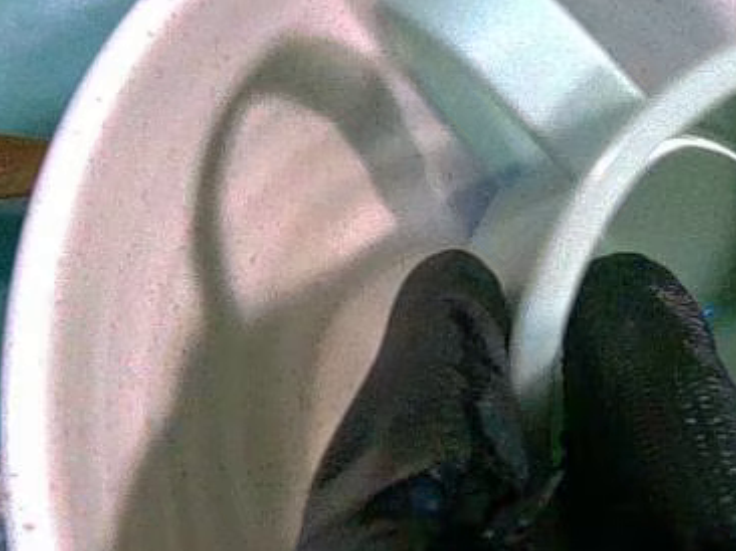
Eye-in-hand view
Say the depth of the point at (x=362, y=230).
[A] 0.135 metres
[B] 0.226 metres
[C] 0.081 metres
A
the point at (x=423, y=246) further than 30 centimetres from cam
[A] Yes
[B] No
B
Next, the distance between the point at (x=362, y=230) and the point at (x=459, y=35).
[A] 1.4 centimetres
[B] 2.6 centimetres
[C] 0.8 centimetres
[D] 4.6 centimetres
D
